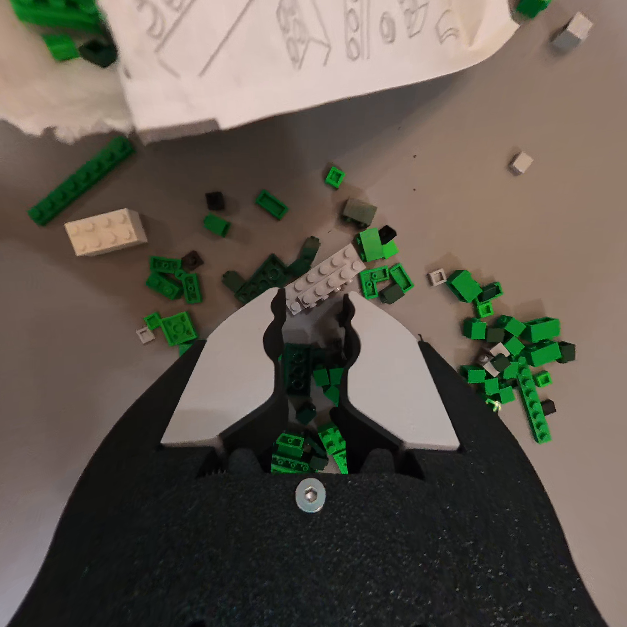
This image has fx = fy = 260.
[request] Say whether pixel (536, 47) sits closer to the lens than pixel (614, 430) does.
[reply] Yep.
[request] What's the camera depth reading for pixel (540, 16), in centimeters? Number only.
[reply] 12.8
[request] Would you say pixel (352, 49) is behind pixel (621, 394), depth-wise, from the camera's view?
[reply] Nope.
